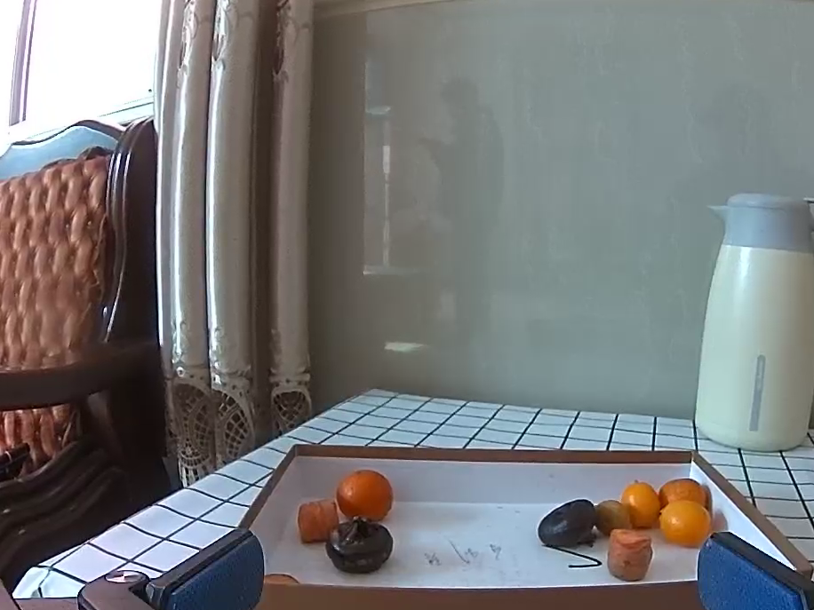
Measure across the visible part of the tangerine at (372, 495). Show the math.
Actual size ≈ 4.4 cm
Edges: (335, 495), (393, 495)
Size in pixels = 393 - 335 = 58 px
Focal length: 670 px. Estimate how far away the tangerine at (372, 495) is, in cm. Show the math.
Distance from the camera = focal length × actual size / size in pixels = 670 × 4.4 / 58 = 50.8 cm
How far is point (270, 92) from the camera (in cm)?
80.7
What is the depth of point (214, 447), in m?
0.844
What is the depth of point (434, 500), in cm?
53.7
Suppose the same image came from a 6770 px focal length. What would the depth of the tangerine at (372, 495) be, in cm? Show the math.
Distance from the camera = focal length × actual size / size in pixels = 6770 × 4.4 / 58 = 513.6 cm
